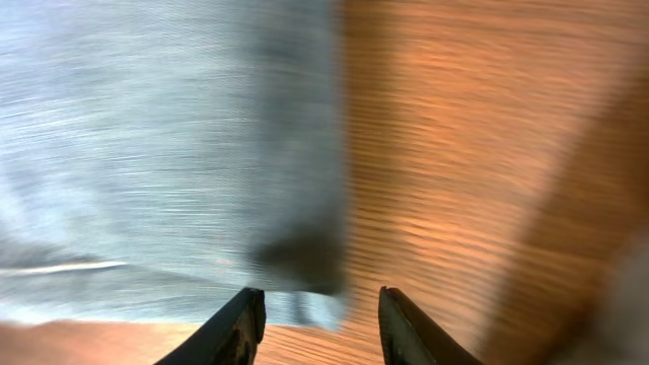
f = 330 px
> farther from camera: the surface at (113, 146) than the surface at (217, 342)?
Yes
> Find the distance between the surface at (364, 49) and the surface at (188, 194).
Roughly 3.7 inches
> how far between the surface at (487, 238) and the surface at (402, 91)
Roughly 2.4 inches
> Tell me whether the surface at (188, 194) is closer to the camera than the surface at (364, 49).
No
